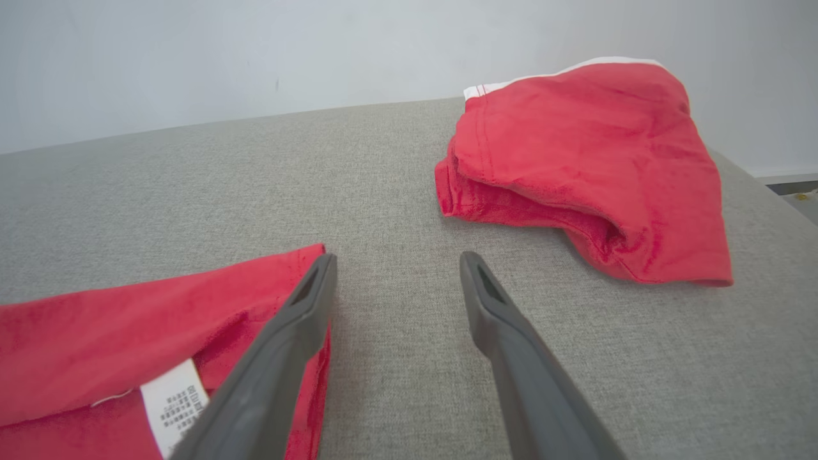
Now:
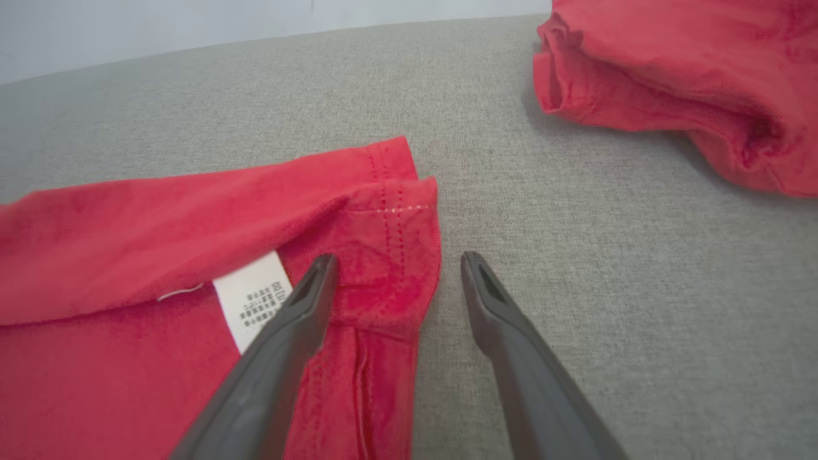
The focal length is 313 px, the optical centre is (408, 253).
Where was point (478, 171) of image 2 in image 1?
[389, 267]
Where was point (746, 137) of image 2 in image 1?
[604, 234]
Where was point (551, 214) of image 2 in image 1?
[446, 307]
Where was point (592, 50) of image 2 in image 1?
[466, 173]
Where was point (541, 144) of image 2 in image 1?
[446, 238]
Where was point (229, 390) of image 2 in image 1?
on the gripper
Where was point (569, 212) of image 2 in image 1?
[461, 304]
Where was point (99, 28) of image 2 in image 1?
[74, 106]
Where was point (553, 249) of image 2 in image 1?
[443, 341]
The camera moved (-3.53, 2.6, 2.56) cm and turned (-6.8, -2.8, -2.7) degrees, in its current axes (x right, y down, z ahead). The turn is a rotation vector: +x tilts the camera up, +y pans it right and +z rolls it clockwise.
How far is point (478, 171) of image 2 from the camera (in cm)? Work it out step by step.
Match in image 1: (389, 267)
Lens distortion: small
Corrected for the turn = (389, 267) rotated by (6.8, 2.8, 2.7) degrees = (405, 229)
Disparity in x = 405 − 478 = -73 px
Pixels from centre = 405 − 408 = -3 px
Depth = (focal length × move right − pixels from centre × move ahead) / disparity = (313 × (-3.53) − (-3) × 2.56) / (-73) = (-1104.89 − (-7.68)) / (-73) = -1097.21 / (-73) = 15.0 cm
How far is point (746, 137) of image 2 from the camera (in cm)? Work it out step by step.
Match in image 1: (604, 234)
Lens distortion: too large to triangulate
Depth by eye ≈ 12.4 cm
